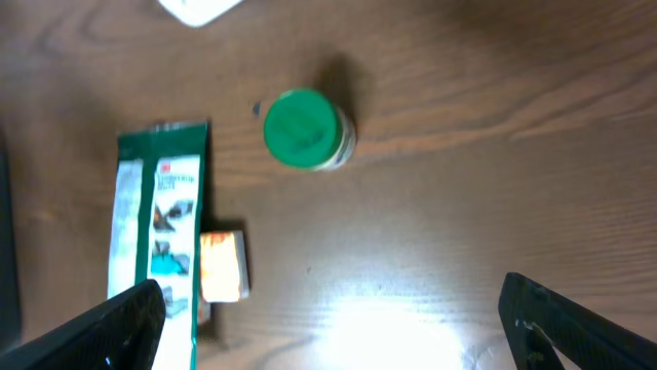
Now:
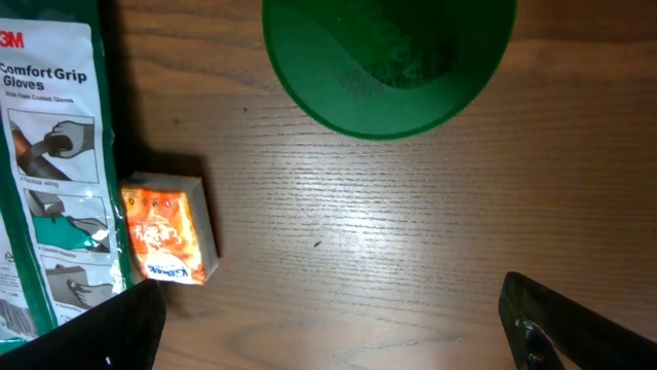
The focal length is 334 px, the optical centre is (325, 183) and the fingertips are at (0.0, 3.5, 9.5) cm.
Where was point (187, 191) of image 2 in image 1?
[234, 233]
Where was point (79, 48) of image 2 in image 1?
[193, 165]
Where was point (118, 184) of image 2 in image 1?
[199, 233]
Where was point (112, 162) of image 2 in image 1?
[199, 220]
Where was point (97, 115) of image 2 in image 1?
[195, 196]
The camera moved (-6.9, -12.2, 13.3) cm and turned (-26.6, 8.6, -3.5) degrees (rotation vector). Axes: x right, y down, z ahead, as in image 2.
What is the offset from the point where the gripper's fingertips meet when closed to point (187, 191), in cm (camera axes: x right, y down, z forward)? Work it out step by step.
Same point in image 1: (234, 233)
Lens distortion: small
Without the rotation = (234, 233) rotated by (26.6, -8.6, 3.5) degrees = (173, 64)
Shift in y = 64 − 191 = -127 px
Pixels from centre = 64 − 183 = -119 px
Depth = (focal length × move down − pixels from centre × move ahead) ÷ shift = (334 × (-12.2) − (-119) × 13.3) ÷ (-127) = (-4074.8 − (-1582.7)) ÷ (-127) = -2492.1 ÷ (-127) = 19.6 cm
Right of the camera = (x − centre x) × depth ÷ focal length = (187 − 325) × 19.6 ÷ 334 = -8.1 cm
Down from the camera = (y − centre y) × depth ÷ focal length = (191 − 183) × 19.6 ÷ 334 = 0.5 cm
From the fingertips = (right, down, depth) − fingertips = (-8.1, 0.5, 19.6) − (0.0, 3.5, 9.5) = (-8.1, -3.0, 10.1) cm
Between the fingers? no
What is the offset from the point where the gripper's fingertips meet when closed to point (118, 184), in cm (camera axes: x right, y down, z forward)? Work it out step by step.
Same point in image 1: (199, 233)
Lens distortion: small
Without the rotation = (199, 233) rotated by (26.6, -8.6, 3.5) degrees = (131, 61)
Shift in y = 61 − 184 = -123 px
Pixels from centre = 61 − 183 = -122 px
Depth = (focal length × move down − pixels from centre × move ahead) ÷ shift = (334 × (-12.2) − (-122) × 13.3) ÷ (-123) = (-4074.8 − (-1622.6)) ÷ (-123) = -2452.2 ÷ (-123) = 19.9 cm
Right of the camera ≈ -12.5 cm
Down from the camera ≈ 0.1 cm
From the fingertips = (right, down, depth) − fingertips = (-12.5, 0.1, 19.9) − (0.0, 3.5, 9.5) = (-12.5, -3.4, 10.4) cm
Between the fingers? no
